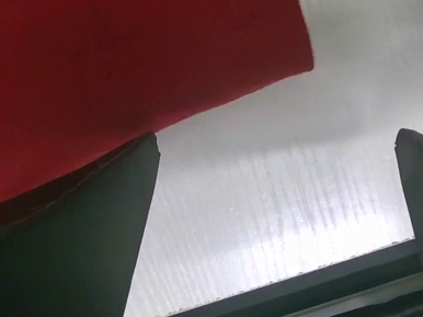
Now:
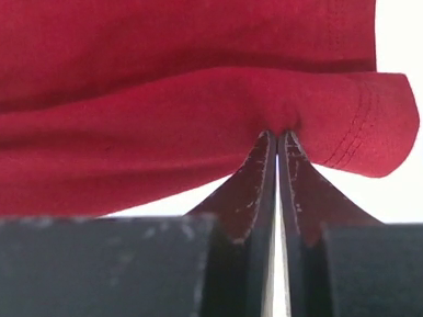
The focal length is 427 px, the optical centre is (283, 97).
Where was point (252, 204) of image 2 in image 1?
on the gripper
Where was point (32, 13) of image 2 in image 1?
out of view
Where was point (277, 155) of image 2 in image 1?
on the gripper
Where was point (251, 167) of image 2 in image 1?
on the gripper
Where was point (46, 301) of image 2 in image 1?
on the gripper
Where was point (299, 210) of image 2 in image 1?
on the gripper
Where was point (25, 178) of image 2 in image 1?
out of view
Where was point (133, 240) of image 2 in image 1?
on the gripper
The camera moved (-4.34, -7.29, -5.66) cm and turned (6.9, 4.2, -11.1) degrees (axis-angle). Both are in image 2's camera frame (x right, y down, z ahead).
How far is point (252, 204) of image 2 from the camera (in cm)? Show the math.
Same point in image 1: it moves with the camera, so can't triangulate
Depth by eye: about 8.4 cm
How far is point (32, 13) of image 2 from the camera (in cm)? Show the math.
Same point in image 1: out of view, so can't triangulate
Depth by eye: about 18.1 cm
